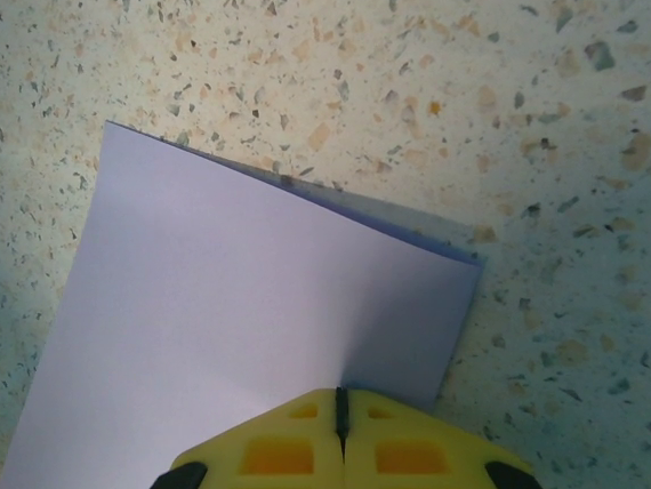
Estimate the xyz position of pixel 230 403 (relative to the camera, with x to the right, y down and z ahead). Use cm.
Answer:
(-2.3, 3.9, 11.0)

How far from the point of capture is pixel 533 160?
0.239ft

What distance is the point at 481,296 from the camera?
0.080 metres

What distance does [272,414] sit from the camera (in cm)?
7.9

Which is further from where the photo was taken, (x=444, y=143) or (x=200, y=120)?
(x=200, y=120)

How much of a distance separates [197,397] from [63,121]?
0.081 meters

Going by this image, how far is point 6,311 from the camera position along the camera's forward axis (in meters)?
0.144

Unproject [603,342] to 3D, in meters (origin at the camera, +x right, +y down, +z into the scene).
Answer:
(0.046, 0.016, 0.072)

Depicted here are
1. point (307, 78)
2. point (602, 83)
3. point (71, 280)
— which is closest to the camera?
point (602, 83)

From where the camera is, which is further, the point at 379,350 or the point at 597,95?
the point at 379,350

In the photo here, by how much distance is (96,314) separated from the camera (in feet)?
0.413

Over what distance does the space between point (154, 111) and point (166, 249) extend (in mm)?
33

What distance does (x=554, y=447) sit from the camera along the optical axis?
7.7 centimetres

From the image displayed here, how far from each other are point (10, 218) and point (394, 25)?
126 mm

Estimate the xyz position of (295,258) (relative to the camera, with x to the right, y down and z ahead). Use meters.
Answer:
(-0.006, 0.003, 0.095)

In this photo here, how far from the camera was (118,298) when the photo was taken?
0.121 m

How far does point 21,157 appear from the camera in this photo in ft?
0.429

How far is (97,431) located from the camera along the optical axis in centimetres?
13.3

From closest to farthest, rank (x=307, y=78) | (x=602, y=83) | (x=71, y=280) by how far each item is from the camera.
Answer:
(x=602, y=83), (x=307, y=78), (x=71, y=280)

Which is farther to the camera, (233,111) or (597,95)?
(233,111)

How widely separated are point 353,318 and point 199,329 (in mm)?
42

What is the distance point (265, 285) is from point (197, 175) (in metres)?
0.030

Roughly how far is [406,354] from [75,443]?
11.3cm
